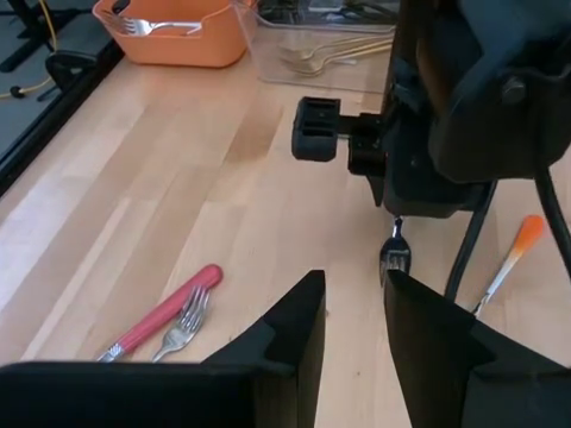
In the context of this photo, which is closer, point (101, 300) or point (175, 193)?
point (101, 300)

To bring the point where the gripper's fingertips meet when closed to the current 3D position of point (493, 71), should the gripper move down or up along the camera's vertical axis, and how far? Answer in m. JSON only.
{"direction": "up", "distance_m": 0.071}

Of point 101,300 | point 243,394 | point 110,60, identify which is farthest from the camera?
point 110,60

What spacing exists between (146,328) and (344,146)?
10.31 inches

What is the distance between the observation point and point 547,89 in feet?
0.437

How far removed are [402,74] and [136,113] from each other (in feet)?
1.298

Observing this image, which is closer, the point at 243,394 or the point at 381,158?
the point at 243,394

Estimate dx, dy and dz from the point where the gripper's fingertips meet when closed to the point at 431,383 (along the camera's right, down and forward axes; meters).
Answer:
(0.008, 0.012, -0.038)

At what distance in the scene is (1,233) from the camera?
16.52 inches

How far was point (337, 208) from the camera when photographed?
1.208 ft

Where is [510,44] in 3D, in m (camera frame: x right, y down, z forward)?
(0.079, -0.059, 0.128)

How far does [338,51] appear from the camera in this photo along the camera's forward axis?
476 mm

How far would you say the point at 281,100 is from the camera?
0.486 meters

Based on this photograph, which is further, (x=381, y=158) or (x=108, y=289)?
(x=108, y=289)

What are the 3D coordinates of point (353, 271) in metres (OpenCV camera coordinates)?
(0.059, 0.049, 0.325)

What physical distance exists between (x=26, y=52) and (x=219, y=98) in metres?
2.790

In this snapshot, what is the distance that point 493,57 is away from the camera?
0.432 feet

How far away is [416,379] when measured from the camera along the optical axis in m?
0.078

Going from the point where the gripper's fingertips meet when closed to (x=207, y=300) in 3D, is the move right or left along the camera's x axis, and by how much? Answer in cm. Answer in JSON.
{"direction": "left", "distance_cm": 8.4}

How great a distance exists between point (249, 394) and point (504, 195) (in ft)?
1.233

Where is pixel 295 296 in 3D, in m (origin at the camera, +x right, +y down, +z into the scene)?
(0.002, 0.018, 0.085)

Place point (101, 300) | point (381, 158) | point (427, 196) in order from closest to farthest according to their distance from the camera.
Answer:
point (427, 196)
point (381, 158)
point (101, 300)

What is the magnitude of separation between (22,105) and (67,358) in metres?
2.433

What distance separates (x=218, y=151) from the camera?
44.5 centimetres

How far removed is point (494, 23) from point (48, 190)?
465 mm

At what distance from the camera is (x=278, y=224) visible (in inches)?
14.51

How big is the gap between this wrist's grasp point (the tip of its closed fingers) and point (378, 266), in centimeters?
22.5
